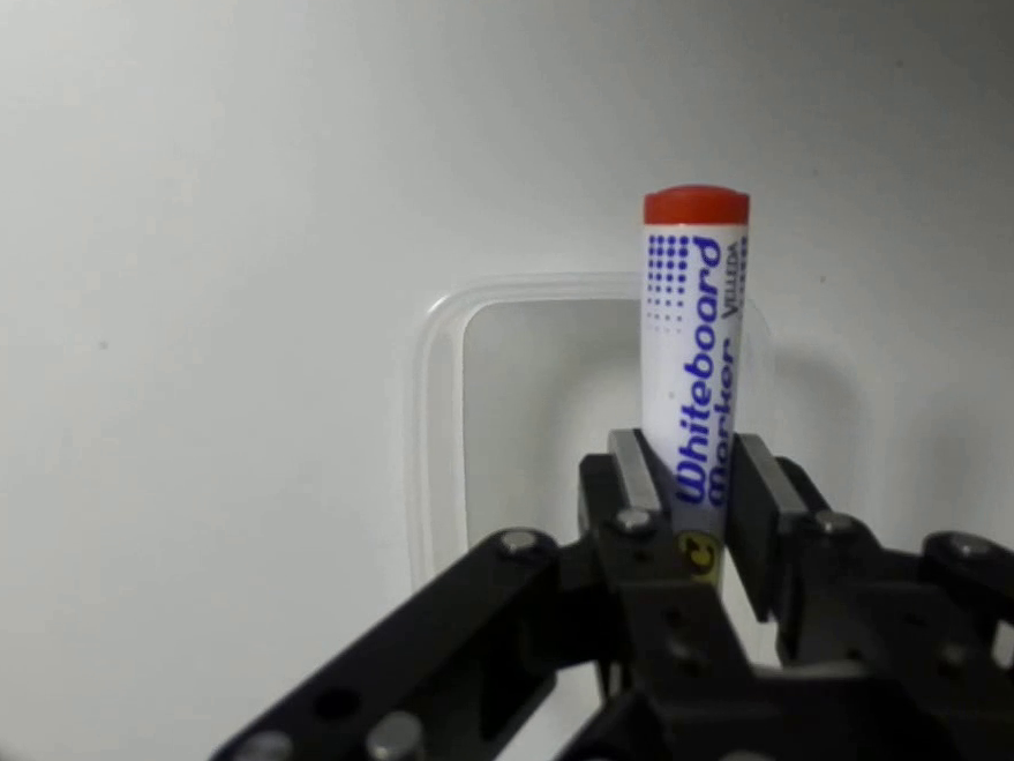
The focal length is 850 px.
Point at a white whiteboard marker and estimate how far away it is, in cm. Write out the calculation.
Location: (691, 357)
Edges: (686, 531), (697, 185)
Span in the image = sqrt((697 - 686)^2 + (531 - 185)^2) = 346 px
Real span: about 6.6 cm
Distance from the camera = focal length * real span / span in the image = 850 * 6.6 / 346 = 16.2 cm
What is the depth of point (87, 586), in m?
0.32
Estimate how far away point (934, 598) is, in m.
0.10
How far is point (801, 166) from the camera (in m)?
0.29
